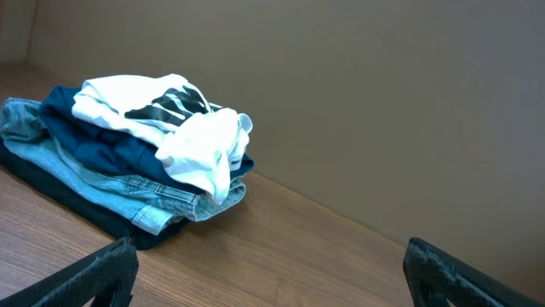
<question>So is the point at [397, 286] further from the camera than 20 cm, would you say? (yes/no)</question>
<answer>yes</answer>
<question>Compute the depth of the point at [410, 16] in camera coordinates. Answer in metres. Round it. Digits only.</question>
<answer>0.51</answer>
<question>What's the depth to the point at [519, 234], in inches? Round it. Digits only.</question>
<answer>26</answer>
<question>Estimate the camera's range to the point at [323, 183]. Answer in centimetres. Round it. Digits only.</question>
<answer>65</answer>
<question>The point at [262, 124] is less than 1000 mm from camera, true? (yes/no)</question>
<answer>yes</answer>
